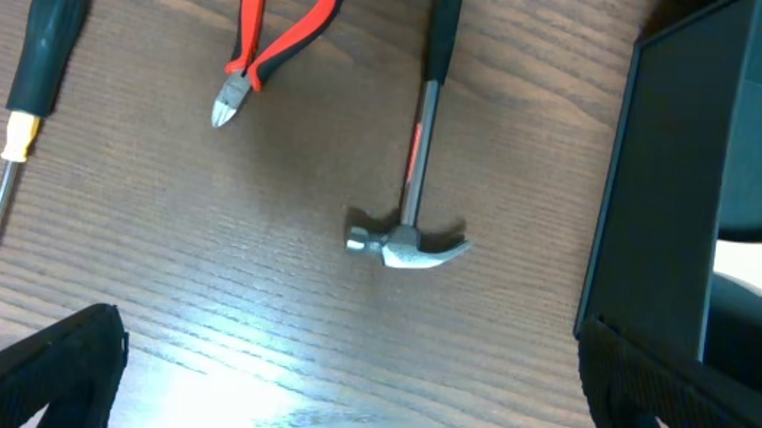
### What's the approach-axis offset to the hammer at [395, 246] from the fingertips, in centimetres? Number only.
13.1

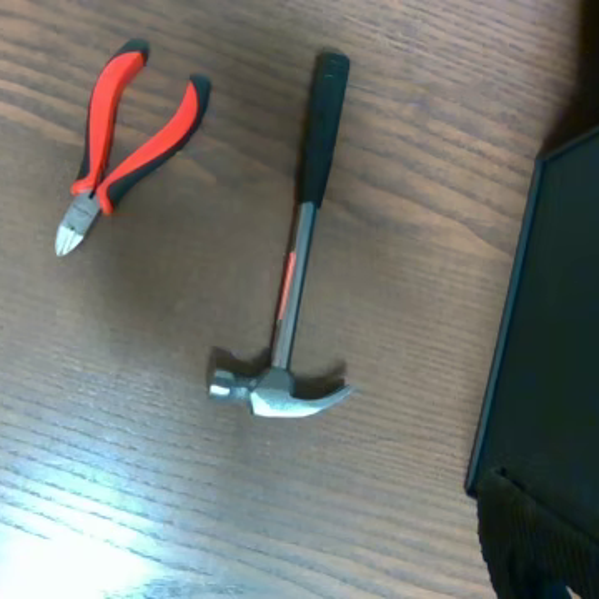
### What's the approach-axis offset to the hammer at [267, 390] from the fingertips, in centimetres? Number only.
13.2

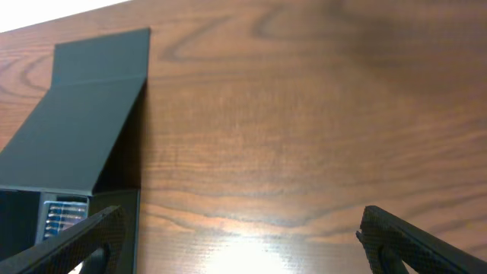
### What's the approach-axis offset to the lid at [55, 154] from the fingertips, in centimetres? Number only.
20.8

